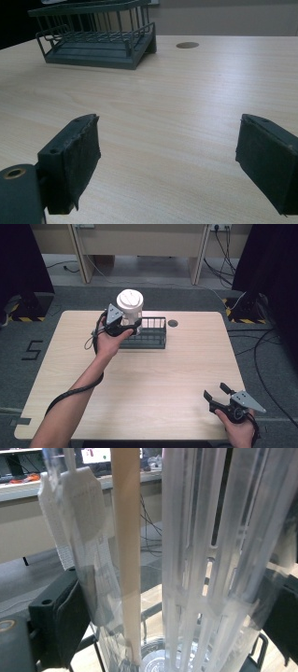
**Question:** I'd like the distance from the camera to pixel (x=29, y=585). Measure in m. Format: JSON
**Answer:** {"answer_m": 1.62}

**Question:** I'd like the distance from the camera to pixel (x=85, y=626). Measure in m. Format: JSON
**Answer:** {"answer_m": 0.09}

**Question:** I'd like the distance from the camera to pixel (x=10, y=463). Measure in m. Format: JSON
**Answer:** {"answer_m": 1.51}

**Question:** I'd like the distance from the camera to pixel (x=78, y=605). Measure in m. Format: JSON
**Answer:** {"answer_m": 0.08}

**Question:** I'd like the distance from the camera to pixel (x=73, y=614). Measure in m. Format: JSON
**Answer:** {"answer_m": 0.08}

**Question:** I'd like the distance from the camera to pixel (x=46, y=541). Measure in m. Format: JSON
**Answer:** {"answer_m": 1.41}

